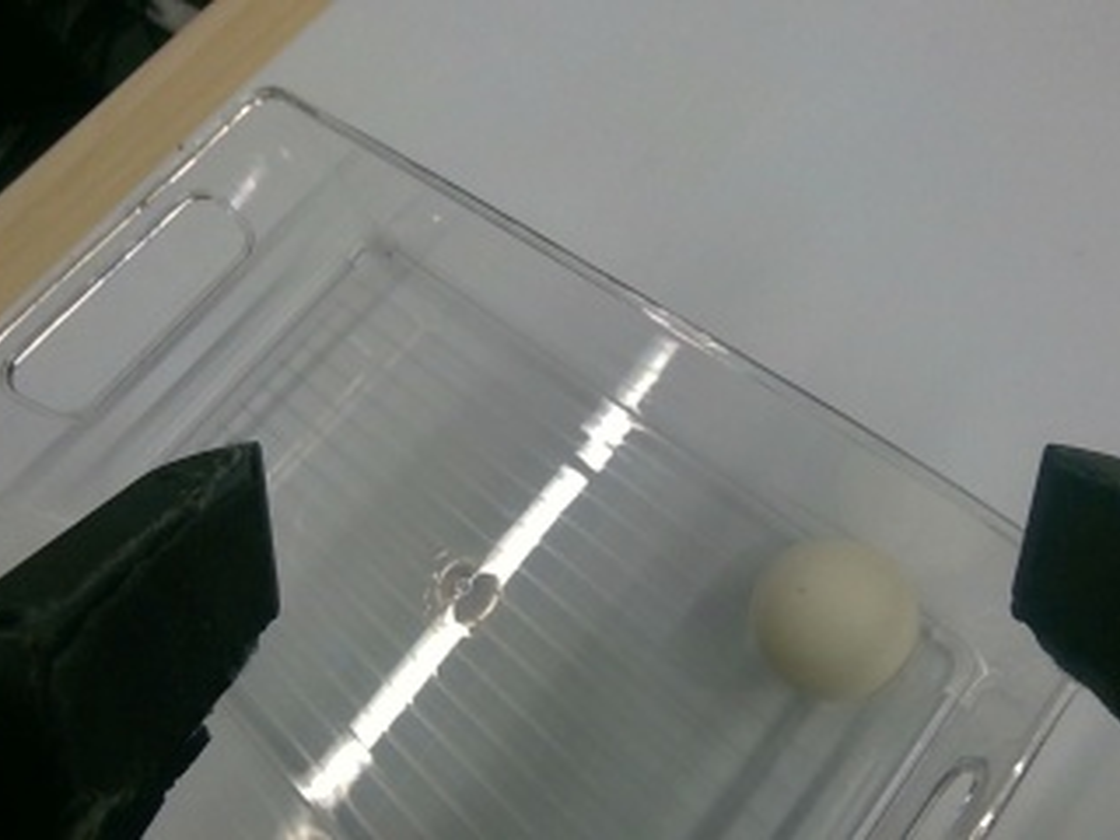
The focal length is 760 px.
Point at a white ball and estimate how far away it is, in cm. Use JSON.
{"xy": [831, 593], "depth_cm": 17.9}
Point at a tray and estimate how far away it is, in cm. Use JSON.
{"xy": [547, 470], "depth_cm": 25.0}
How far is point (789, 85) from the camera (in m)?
0.29
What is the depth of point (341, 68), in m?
0.34
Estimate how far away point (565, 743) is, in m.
0.22
